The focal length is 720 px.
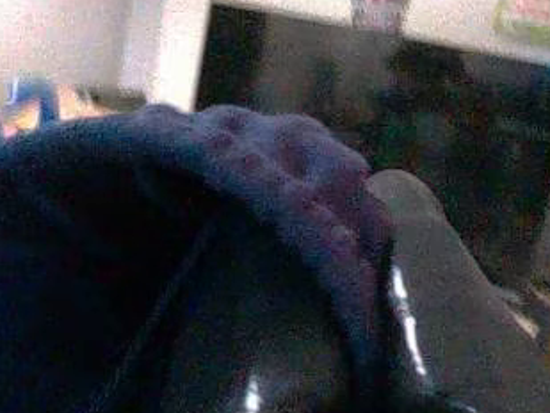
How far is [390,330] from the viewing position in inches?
2.47

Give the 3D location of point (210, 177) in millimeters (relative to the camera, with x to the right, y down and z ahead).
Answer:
(-6, -3, 65)

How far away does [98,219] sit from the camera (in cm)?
7.7

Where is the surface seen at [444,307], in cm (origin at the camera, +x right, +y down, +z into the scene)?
(1.4, 0.9, 6.2)

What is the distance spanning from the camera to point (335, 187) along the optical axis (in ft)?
0.226

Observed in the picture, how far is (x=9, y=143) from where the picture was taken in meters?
0.072

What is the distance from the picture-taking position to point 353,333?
0.061m

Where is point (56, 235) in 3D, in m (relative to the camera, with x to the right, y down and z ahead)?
(-0.024, 0.003, 0.078)

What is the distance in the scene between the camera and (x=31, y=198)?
7.4cm

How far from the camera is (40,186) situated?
73 millimetres

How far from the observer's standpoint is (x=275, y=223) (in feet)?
0.209

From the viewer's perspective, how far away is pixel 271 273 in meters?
0.064
